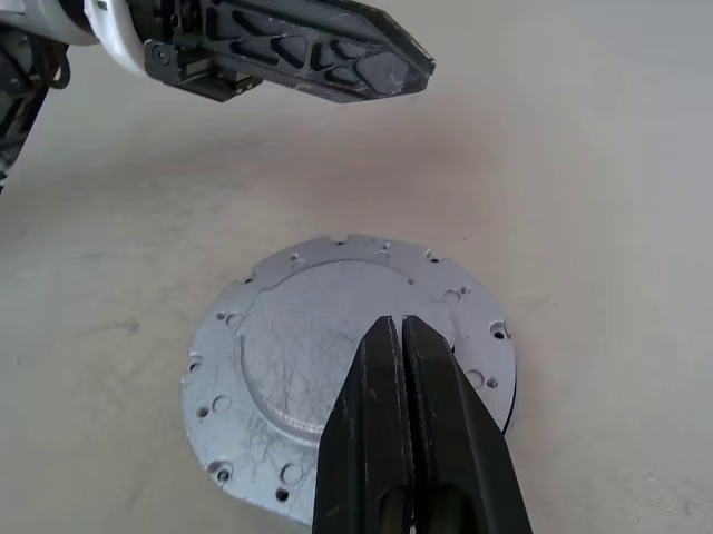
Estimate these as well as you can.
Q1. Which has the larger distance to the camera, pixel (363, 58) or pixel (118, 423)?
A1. Pixel (118, 423)

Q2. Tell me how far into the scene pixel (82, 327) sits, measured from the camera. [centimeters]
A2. 17.7 cm

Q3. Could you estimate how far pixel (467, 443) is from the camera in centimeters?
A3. 6.3 cm

